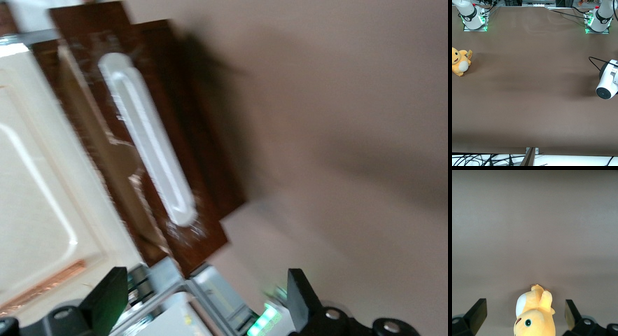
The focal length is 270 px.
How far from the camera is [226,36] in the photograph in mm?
367

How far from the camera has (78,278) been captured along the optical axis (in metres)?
0.382

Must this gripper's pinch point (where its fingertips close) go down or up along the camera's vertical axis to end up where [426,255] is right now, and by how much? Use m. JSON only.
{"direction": "down", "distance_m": 0.038}

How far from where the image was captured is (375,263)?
351 millimetres

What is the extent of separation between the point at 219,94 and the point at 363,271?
33.9 cm

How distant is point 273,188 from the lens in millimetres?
444

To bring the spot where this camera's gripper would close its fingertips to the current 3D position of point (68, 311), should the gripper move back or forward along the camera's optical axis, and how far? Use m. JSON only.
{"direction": "back", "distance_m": 0.062}

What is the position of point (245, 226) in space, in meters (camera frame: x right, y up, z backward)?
(0.043, -0.118, -0.588)

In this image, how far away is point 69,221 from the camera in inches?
14.81

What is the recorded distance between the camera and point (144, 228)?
16.67 inches

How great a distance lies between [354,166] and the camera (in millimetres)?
308

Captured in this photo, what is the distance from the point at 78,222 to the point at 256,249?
36.5 cm

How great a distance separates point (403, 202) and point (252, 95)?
0.747ft

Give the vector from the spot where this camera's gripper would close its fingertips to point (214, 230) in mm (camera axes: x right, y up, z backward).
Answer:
(-4, -29, -212)

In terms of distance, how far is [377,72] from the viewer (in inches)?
9.60

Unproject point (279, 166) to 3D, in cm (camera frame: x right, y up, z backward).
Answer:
(8.0, 0.9, -40.8)

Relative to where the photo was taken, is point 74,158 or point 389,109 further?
point 74,158

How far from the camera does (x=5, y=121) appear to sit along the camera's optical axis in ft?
1.115

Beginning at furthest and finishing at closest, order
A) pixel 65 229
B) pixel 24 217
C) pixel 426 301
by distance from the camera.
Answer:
pixel 65 229
pixel 24 217
pixel 426 301

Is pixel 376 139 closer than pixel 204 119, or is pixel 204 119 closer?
pixel 376 139

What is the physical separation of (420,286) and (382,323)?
286mm

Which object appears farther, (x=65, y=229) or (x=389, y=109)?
(x=65, y=229)

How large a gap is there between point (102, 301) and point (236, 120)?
358 millimetres

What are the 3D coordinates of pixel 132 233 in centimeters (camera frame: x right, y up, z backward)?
(-14.3, -9.3, -41.5)

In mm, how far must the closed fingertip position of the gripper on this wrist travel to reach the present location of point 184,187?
155

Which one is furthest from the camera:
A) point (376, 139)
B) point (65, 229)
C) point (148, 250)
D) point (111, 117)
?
point (148, 250)

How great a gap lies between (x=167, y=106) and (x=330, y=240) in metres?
0.296
